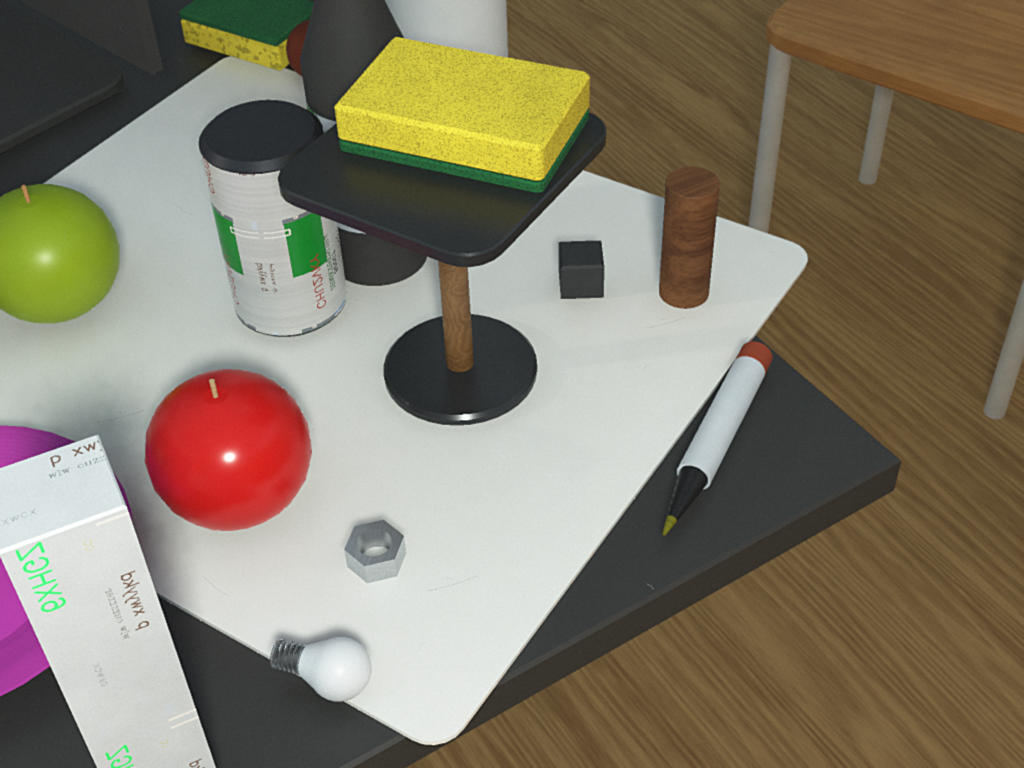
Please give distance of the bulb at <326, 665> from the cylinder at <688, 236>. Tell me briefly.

Around 31.7 cm, point to point.

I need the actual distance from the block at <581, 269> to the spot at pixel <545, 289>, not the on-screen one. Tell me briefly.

My estimate is 3.3 cm.

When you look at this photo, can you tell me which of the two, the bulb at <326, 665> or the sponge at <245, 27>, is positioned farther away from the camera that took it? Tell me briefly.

My answer is the sponge.

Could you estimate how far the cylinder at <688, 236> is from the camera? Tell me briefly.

It's about 76.0 cm away.

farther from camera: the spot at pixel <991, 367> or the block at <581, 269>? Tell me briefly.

The spot at pixel <991, 367>, by depth.

